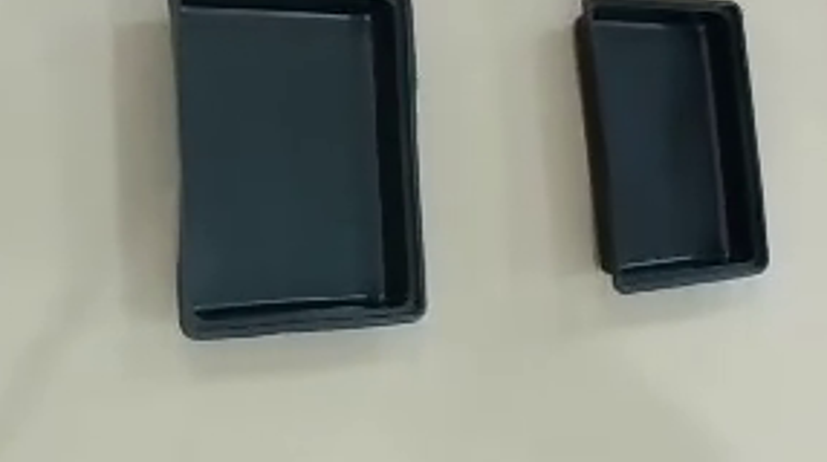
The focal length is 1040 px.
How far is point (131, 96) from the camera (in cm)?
52.3
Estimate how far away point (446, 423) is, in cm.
61.6
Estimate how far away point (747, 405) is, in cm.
72.1
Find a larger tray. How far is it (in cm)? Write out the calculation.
Location: (296, 151)
Edges: (179, 155), (416, 148)
Span in pixels = √((416 - 179)² + (155 - 148)²) = 237 px
True span ≈ 13.1 cm
Depth = focal length · true span / span in pixels = 1040 · 13.1 / 237 = 57.5 cm
